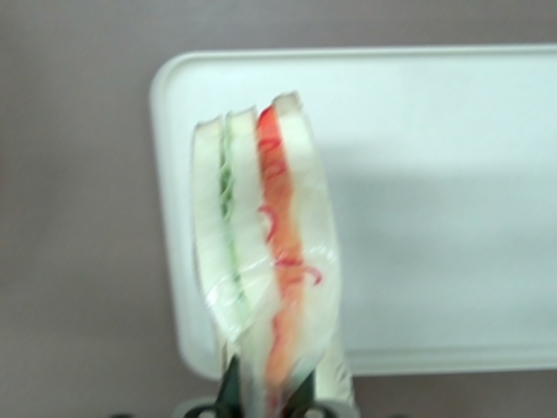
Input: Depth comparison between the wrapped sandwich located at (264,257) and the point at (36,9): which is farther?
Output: The point at (36,9).
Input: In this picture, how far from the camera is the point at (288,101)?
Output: 20.5 cm.
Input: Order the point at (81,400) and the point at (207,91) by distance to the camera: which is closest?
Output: The point at (207,91).
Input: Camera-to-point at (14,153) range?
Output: 38.1 cm.
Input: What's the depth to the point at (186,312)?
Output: 40.6 cm.
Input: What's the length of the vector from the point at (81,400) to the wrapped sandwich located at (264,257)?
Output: 36.5 cm.
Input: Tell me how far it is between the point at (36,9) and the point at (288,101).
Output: 25.0 cm.
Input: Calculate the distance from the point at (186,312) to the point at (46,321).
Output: 12.2 cm.
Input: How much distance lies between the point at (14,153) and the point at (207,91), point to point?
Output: 15.8 cm.
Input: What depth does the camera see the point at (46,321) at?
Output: 41.8 cm.
